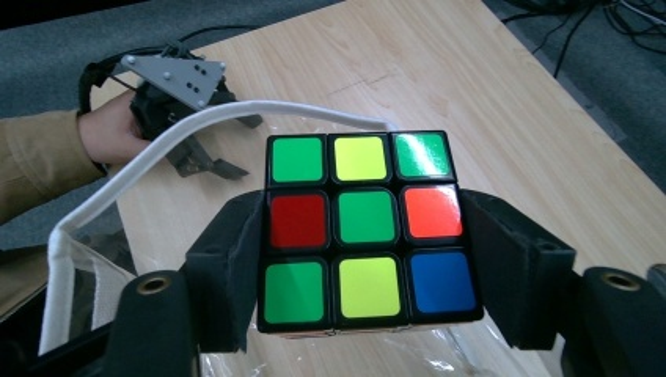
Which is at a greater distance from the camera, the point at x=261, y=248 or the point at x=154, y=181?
The point at x=154, y=181.
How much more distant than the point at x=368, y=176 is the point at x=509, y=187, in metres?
0.315 m.
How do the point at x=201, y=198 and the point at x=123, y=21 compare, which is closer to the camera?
The point at x=201, y=198.
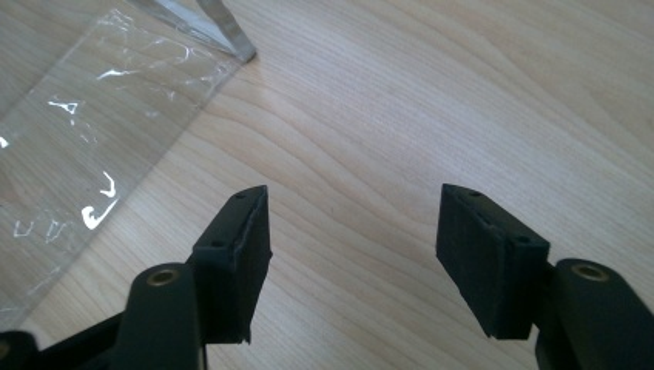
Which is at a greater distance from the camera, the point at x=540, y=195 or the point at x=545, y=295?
The point at x=540, y=195.
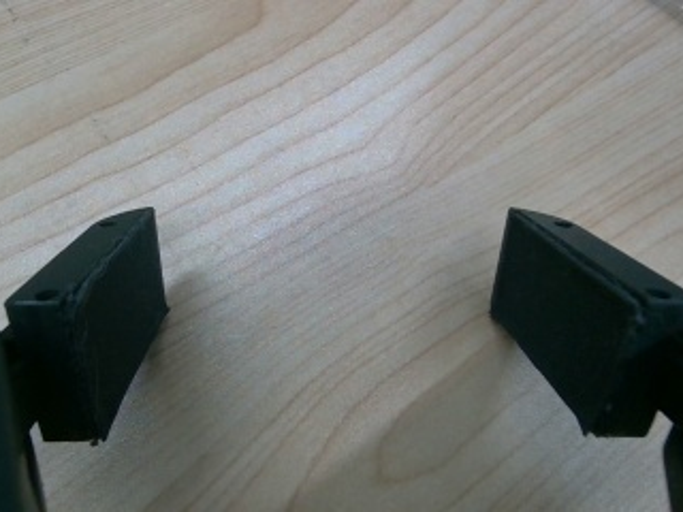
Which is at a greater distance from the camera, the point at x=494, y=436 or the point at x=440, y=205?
The point at x=440, y=205.
